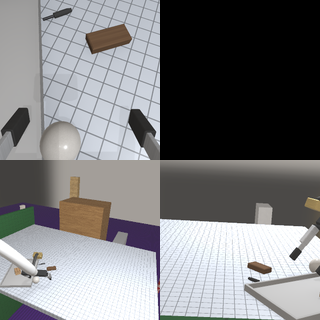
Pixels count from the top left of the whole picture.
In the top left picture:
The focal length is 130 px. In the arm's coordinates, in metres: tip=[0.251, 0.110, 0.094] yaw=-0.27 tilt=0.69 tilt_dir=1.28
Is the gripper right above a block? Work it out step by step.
Block: at (108, 39)
Where the gripper would land, going straight down: (79, 116)
Error right in the image ≈ 0.038 m
Error up in the image ≈ 0.101 m
Image right, in the arm's axes = (cos(yaw), sin(yaw)) = (cos(-0.27), sin(-0.27)) = (0.964, -0.267)
Image up, in the arm's axes = (-sin(yaw), cos(yaw)) = (0.267, 0.964)
Move = error right · image right + error up · image up = 0.038 · (0.964, -0.267) + 0.101 · (0.267, 0.964) = (0.064, 0.087) m
New position = tip + move = (0.251, 0.110) + (0.064, 0.087) = (0.315, 0.197) m
Distance to move = √(0.064² + 0.087²) = 0.108 m
Lined up (within 0.02 m)? 0.108 ≥ 0.02, so no
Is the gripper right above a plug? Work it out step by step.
Plug: at (58, 13)
Where the gripper would land, going straight down: (79, 116)
Error right in the image ≈ -0.033 m
Error up in the image ≈ 0.149 m
Image right, in the arm's axes = (cos(yaw), sin(yaw)) = (cos(-0.27), sin(-0.27)) = (0.964, -0.267)
Image up, in the arm's axes = (-sin(yaw), cos(yaw)) = (0.267, 0.964)
Move = error right · image right + error up · image up = -0.033 · (0.964, -0.267) + 0.149 · (0.267, 0.964) = (0.008, 0.152) m
New position = tip + move = (0.251, 0.110) + (0.008, 0.152) = (0.259, 0.262) m
Distance to move = √(0.008² + 0.152²) = 0.152 m
Lined up (within 0.02 m)? 0.152 ≥ 0.02, so no
